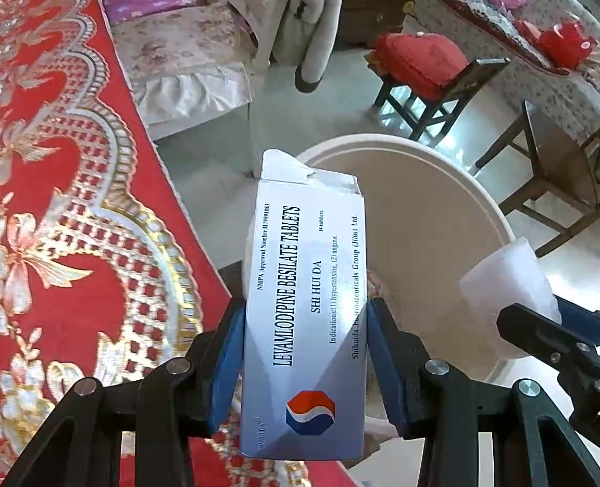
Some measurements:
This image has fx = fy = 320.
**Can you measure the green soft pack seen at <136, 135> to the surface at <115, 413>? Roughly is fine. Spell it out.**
green soft pack not visible

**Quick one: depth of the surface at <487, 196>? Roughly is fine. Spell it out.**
twenty-eight centimetres

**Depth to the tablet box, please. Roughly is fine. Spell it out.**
eleven centimetres

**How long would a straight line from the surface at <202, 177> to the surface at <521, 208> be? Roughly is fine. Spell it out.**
one hundred fifteen centimetres

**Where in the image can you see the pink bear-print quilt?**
no pink bear-print quilt in view

